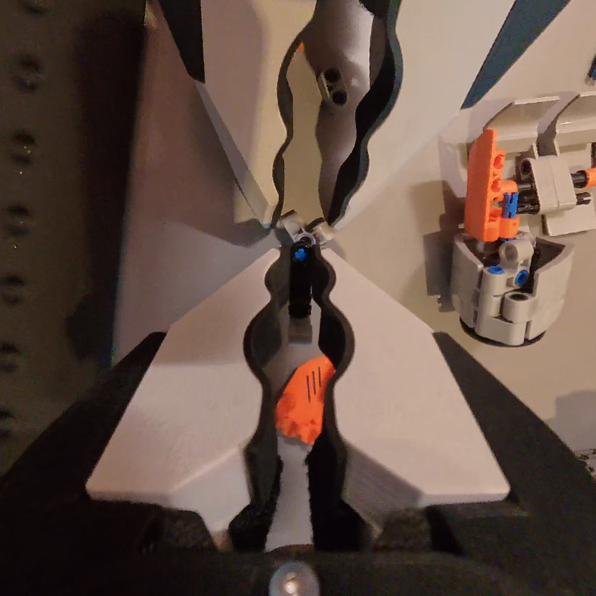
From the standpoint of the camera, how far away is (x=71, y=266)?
0.455ft

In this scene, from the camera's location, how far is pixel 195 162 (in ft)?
0.520

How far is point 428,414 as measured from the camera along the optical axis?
0.076 metres

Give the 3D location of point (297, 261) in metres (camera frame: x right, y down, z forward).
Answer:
(0.000, -0.012, 0.141)

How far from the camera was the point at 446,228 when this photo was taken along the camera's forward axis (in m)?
0.179

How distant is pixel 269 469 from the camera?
7.9cm

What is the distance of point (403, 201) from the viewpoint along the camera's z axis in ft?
0.571

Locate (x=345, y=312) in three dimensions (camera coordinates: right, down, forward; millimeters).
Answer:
(11, 3, 101)

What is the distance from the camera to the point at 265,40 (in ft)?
0.320

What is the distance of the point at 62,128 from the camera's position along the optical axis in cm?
13.2

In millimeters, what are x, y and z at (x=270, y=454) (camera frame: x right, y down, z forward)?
(-5, 28, 79)

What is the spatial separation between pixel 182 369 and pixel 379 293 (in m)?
0.051

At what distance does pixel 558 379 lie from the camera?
19.7 centimetres
